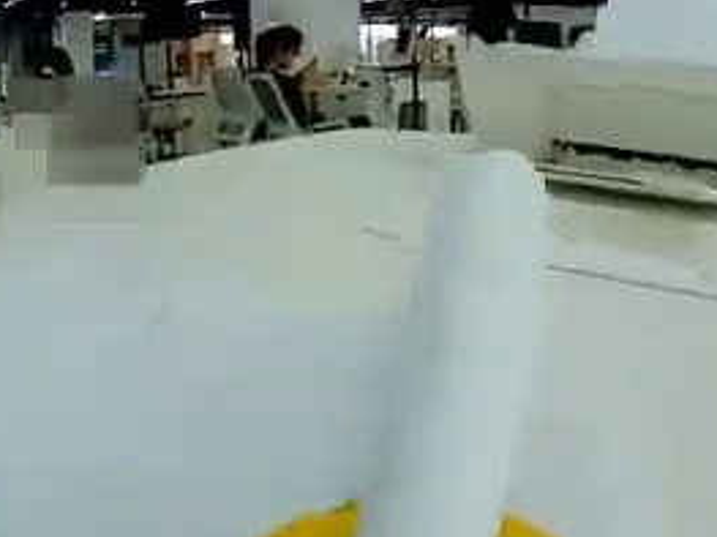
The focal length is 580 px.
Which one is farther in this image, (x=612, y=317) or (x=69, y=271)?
(x=69, y=271)

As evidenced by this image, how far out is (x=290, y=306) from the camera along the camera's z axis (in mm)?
305

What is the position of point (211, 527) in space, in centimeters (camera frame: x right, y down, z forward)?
(-4.4, 7.5, 15.1)

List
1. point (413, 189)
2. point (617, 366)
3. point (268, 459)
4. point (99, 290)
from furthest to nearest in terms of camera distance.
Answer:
point (413, 189) > point (99, 290) > point (617, 366) > point (268, 459)

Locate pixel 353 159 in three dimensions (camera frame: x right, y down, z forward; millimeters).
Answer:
(-8, -147, 764)

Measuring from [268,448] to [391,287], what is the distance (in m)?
0.155

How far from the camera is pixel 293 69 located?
3.029m

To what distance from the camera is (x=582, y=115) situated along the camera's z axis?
23.71 inches

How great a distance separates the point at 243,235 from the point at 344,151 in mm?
444

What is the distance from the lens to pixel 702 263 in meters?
0.350

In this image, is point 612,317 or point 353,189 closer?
point 612,317

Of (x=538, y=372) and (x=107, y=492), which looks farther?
(x=538, y=372)

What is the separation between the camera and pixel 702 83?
495 mm

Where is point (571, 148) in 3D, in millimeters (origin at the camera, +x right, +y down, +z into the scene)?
(253, -143, 642)

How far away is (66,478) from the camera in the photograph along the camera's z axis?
16.6 centimetres

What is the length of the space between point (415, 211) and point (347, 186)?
131 millimetres

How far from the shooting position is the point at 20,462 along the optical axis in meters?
0.171

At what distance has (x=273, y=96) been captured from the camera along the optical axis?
120.32 inches

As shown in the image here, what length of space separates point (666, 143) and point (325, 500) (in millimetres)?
581

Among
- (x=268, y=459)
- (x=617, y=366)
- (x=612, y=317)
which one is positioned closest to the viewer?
(x=268, y=459)

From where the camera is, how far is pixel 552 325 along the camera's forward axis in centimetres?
27.6

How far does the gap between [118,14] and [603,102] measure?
5650 mm

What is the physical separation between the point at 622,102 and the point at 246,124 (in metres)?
3.255
